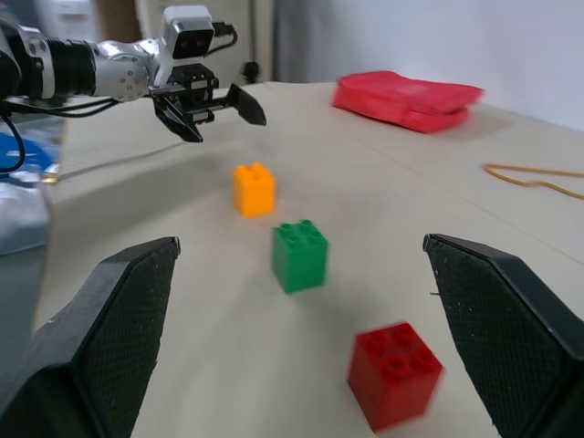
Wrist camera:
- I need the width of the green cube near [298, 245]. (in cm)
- about 4.0 centimeters
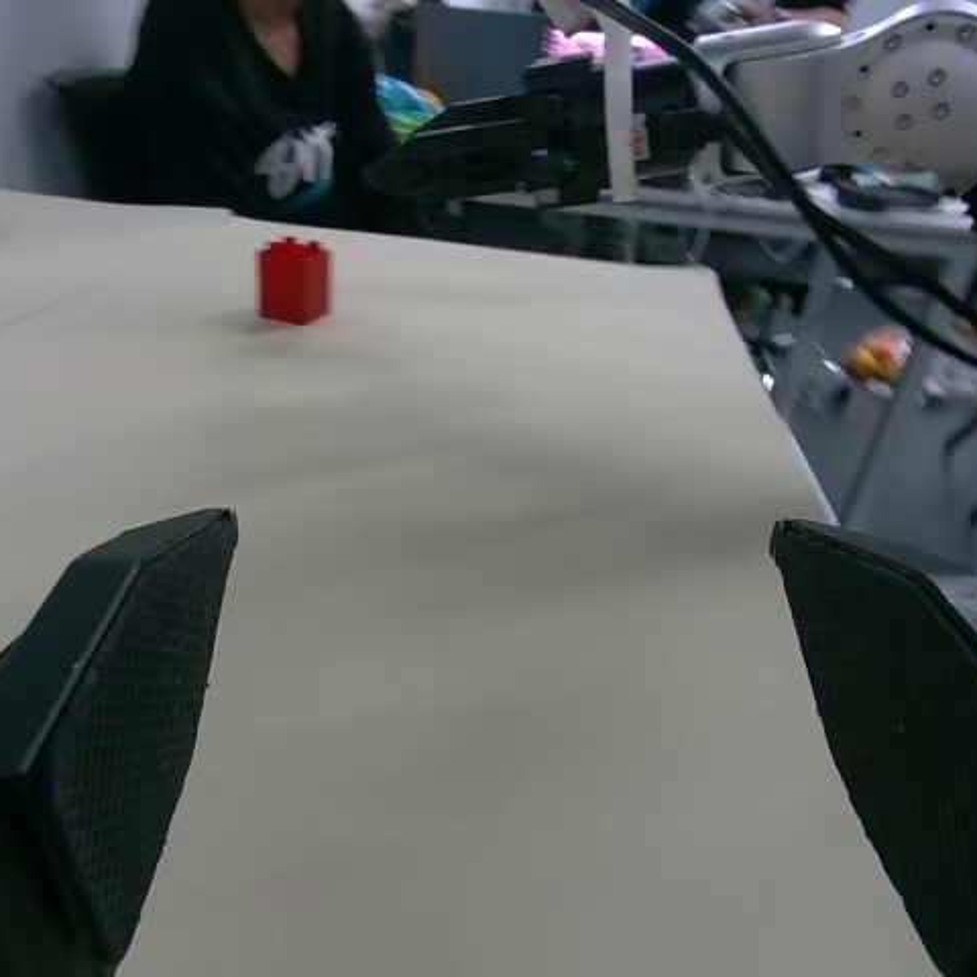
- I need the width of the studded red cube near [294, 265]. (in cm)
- about 3.9 centimeters
